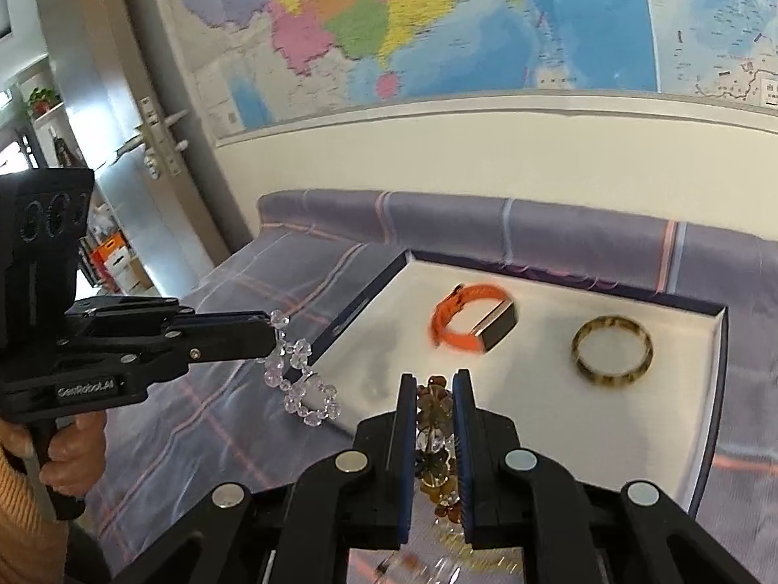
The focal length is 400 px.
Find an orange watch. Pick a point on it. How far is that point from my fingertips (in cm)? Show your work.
Where the fingertips would meet: pixel (435, 397), depth ≈ 12.9 cm
Orange watch: pixel (495, 326), depth ≈ 30.1 cm
Forward = object depth − fingertip depth = 30.1 − 12.9 = 17.2 cm
Right of the fingertips ≈ 4.8 cm
Down from the fingertips ≈ -0.7 cm
Distance = √(forward² + right² + down²) = √(17.2² + 4.8² + (-0.7)²) = 17.9 cm
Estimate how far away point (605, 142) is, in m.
0.306
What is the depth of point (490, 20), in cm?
28.8
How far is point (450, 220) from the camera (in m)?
0.436
